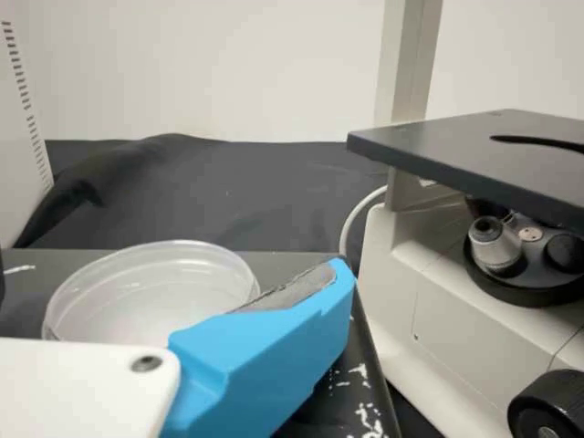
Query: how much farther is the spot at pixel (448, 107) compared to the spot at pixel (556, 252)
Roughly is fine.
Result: 751 mm
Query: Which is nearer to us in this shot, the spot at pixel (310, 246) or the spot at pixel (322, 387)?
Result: the spot at pixel (322, 387)
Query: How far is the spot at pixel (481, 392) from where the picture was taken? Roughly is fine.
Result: 259 mm
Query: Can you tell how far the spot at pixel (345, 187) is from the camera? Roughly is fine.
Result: 689 mm
